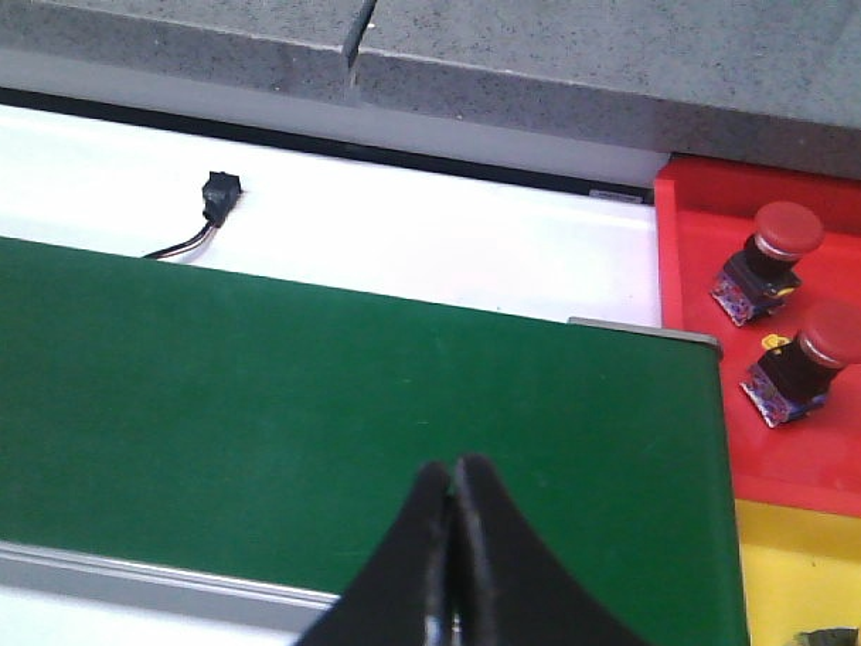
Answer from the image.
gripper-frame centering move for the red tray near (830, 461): Right: 0.208 m and down: 0.138 m.
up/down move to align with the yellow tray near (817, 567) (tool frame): Down: 0.169 m.
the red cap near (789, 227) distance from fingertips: 0.344 m.
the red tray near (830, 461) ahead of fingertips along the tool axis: 0.243 m.
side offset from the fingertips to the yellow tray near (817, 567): Right: 0.183 m.
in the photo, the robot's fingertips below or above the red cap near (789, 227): Below.
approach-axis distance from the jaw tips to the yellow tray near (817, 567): 0.194 m.
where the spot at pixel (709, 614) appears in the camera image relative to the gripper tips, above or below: Below.
